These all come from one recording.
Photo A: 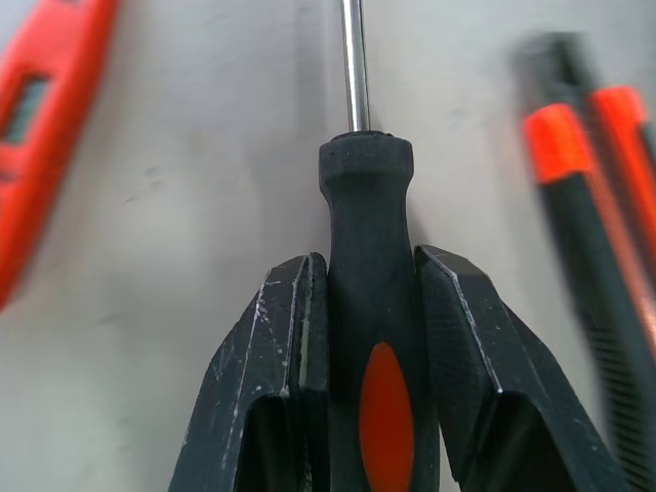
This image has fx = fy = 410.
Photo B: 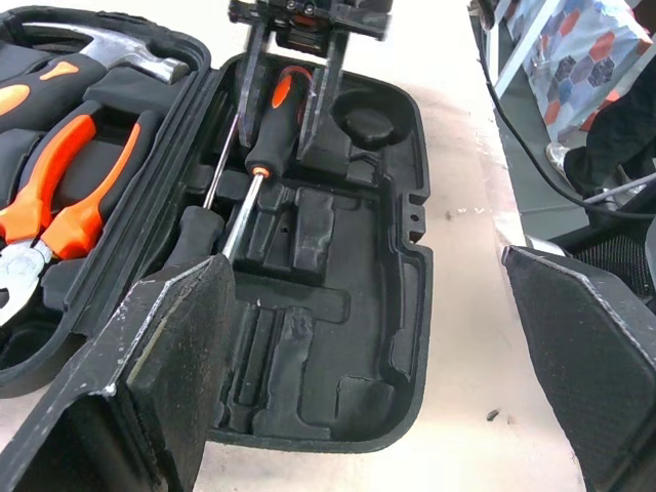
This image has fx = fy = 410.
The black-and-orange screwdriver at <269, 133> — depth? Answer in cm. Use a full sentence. From the viewpoint of this photo, the black-and-orange screwdriver at <269, 133> is 22.8 centimetres away.
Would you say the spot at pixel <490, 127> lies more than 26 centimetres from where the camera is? Yes.
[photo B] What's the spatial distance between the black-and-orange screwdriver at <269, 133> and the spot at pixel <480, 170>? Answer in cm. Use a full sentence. The segment joining the black-and-orange screwdriver at <269, 133> and the spot at pixel <480, 170> has a length of 16.2 centimetres.
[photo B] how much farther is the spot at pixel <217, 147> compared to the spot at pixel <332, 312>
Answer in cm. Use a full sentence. Relative to the spot at pixel <332, 312>, the spot at pixel <217, 147> is further back by 3.2 centimetres.
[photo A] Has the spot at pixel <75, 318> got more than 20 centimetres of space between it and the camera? No.
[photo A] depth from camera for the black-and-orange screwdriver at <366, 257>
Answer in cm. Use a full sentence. The scene depth at the black-and-orange screwdriver at <366, 257> is 8.5 centimetres.
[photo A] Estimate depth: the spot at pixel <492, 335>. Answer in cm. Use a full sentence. The spot at pixel <492, 335> is at a depth of 6.3 centimetres.
